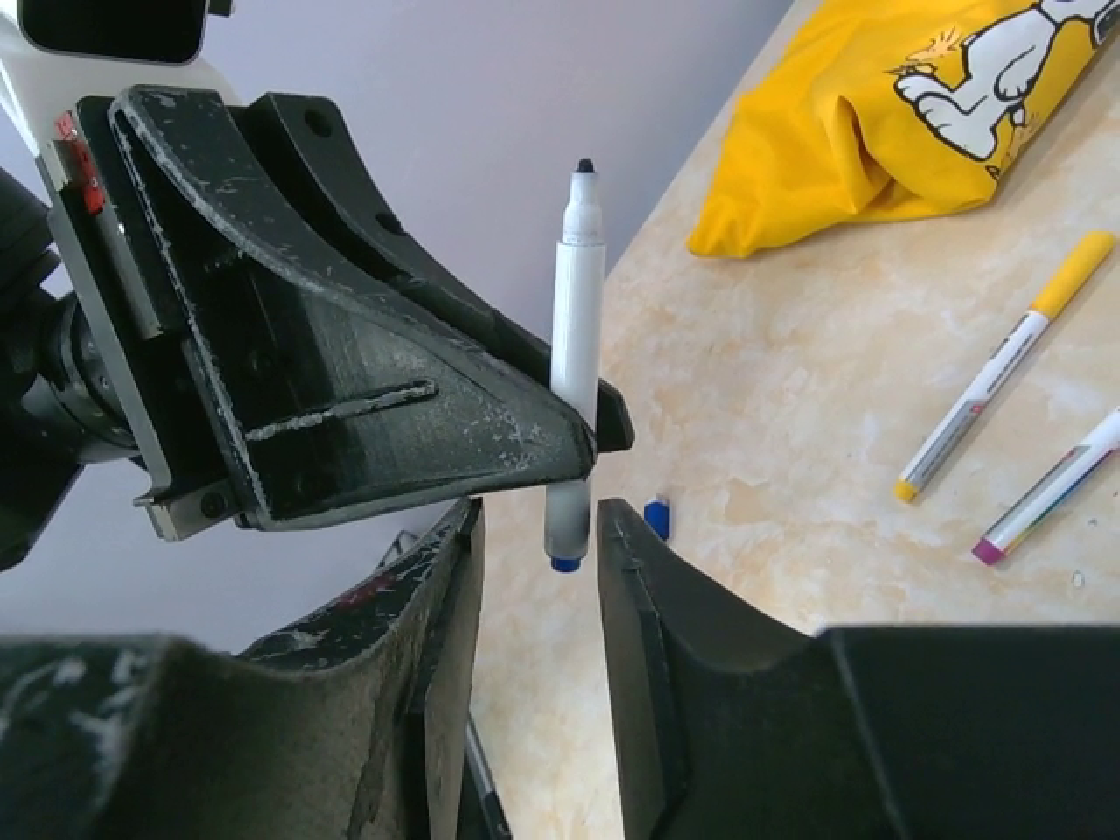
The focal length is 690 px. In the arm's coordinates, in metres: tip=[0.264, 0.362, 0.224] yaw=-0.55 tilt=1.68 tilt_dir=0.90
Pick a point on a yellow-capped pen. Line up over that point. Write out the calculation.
Yellow-capped pen: at (1091, 252)
Where the gripper would land: (542, 518)
Offset right in the image ≈ 0.144 m
Offset up in the image ≈ 0.168 m
Image right, in the arm's axes = (cos(yaw), sin(yaw)) = (cos(-0.55), sin(-0.55)) = (0.853, -0.523)
Image up, in the arm's axes = (-sin(yaw), cos(yaw)) = (0.523, 0.853)
Move = offset right * image right + offset up * image up = 0.144 * (0.853, -0.523) + 0.168 * (0.523, 0.853) = (0.211, 0.068) m
Target = tip + move = (0.264, 0.362) + (0.211, 0.068) = (0.475, 0.430) m
Distance to move = sqrt(0.211^2 + 0.068^2) = 0.222 m
Lined up before the move (within 0.02 m)? 0.222 >= 0.02, so no
